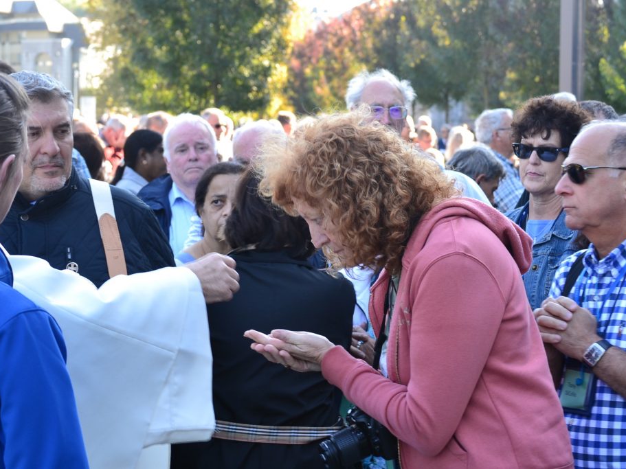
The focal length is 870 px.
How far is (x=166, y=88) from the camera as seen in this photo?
2512 centimetres

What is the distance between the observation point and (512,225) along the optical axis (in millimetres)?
2559

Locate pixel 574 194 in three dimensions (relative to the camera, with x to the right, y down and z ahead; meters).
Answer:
(0.94, -0.14, 3.11)

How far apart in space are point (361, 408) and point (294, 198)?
2.21 feet

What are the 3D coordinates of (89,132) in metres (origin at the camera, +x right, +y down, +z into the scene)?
(-1.88, -0.86, 7.37)

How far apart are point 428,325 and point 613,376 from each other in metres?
0.84

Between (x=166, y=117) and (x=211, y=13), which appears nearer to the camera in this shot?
(x=166, y=117)

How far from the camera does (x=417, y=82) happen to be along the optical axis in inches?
1441

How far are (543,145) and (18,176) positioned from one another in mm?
3141

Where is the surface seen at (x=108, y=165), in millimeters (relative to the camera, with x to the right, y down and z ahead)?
(-2268, -764, 9741)

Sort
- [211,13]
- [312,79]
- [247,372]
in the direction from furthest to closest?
[312,79]
[211,13]
[247,372]

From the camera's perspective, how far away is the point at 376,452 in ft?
8.80

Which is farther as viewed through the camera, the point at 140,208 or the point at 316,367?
the point at 140,208

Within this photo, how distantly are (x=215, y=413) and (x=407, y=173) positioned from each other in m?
1.37

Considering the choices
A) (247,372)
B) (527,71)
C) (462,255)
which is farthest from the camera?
(527,71)

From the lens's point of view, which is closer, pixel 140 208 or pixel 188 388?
pixel 188 388

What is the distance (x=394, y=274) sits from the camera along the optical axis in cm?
268

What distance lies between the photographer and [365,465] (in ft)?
12.1

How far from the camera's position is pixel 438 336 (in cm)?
234

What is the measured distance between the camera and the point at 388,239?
8.42 ft

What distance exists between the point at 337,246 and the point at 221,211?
8.20 feet

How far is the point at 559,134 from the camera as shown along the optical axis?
178 inches

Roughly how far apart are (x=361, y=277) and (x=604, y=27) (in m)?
22.8
